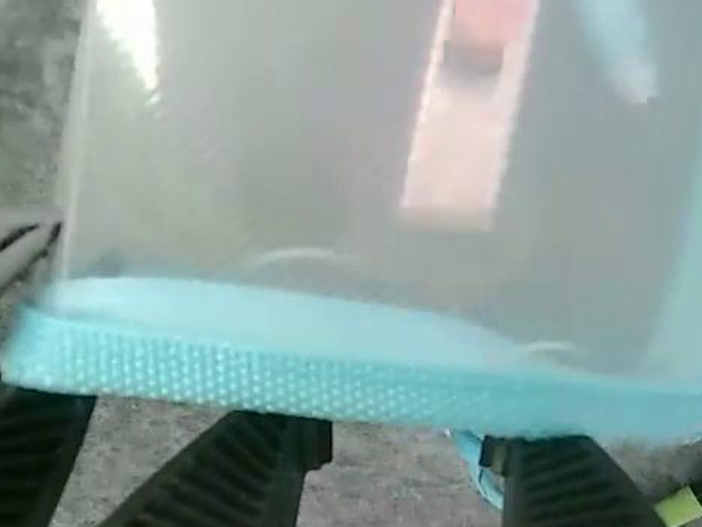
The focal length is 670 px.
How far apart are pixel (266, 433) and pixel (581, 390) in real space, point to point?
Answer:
about 5.7 cm
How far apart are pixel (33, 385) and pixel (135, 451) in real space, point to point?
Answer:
about 13.4 cm
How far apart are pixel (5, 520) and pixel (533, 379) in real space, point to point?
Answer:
about 8.9 cm
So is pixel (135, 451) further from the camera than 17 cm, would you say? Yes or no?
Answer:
yes
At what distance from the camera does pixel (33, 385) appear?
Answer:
about 11.2 cm
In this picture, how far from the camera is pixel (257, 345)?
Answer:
about 11.6 cm
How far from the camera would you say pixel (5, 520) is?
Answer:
about 10.7 cm
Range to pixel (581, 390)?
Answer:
about 12.0 cm
